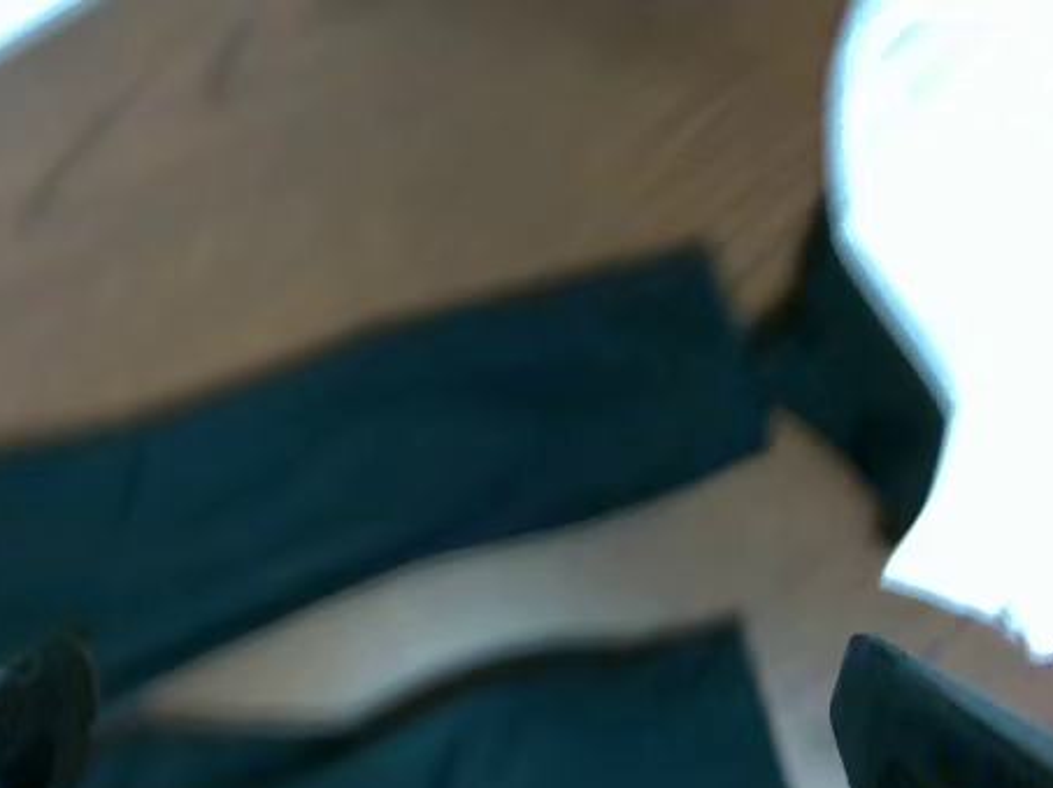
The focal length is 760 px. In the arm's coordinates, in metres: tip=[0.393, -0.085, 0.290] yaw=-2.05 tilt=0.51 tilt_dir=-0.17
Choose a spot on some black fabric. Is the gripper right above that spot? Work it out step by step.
Black fabric: pixel (593, 742)
Spot straight below the gripper: (566, 515)
Offset right in the picture ≈ 0.015 m
Offset up in the picture ≈ -0.115 m
Picture right, in the arm's axes = (cos(yaw), sin(yaw)) = (cos(-2.05), sin(-2.05)) = (-0.461, -0.887)
Picture up, in the arm's axes = (-sin(yaw), cos(yaw)) = (0.887, -0.461)
Move = offset right × picture right + offset up × picture up = 0.015 × (-0.461, -0.887) + (-0.115) × (0.887, -0.461) = (-0.109, 0.040) m
Goal = tip + move = (0.393, -0.085) + (-0.109, 0.040) = (0.284, -0.045) m
Length of the move = √((-0.109)² + 0.040²) = 0.116 m
Lined up (within 0.02 m)? 0.116 ≥ 0.02, so no
